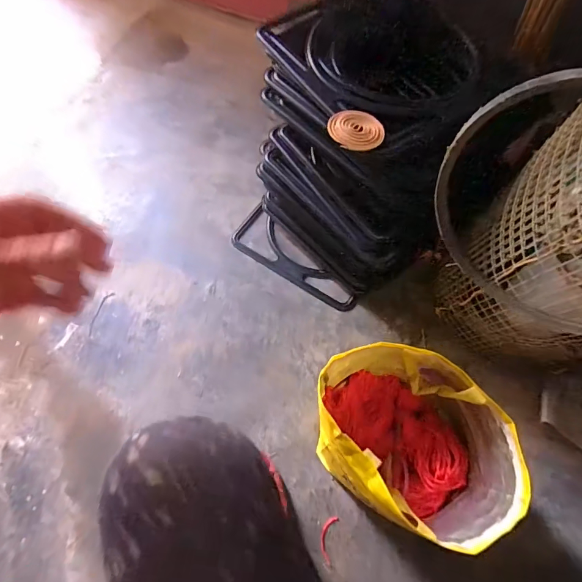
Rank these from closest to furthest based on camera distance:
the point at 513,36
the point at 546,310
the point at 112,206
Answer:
the point at 546,310 < the point at 513,36 < the point at 112,206

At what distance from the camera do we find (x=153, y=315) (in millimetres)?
836

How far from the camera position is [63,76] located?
1.652m

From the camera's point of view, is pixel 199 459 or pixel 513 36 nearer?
pixel 199 459

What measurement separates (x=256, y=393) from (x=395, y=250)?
394 mm

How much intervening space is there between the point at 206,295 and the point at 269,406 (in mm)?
282

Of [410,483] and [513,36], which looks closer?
[410,483]

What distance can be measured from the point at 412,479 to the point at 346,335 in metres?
0.289

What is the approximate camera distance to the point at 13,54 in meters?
1.532

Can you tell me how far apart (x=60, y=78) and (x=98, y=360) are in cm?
146.9

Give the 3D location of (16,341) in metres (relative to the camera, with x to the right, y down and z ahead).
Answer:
(-0.586, 0.107, 0.826)

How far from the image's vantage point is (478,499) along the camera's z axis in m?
0.557

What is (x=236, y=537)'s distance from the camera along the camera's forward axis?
285mm

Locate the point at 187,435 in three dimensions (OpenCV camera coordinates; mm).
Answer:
(-84, 117, 315)

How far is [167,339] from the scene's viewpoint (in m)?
0.816

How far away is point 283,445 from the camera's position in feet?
2.389

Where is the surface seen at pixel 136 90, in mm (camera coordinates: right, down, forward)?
(-457, -593, 1149)

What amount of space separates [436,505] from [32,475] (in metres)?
0.726

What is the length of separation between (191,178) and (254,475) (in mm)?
898

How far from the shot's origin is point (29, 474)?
2.394ft

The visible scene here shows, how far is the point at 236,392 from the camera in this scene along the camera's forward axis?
0.775 meters

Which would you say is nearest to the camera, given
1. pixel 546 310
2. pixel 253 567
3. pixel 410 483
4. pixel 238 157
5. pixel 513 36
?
pixel 253 567

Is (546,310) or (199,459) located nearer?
(199,459)
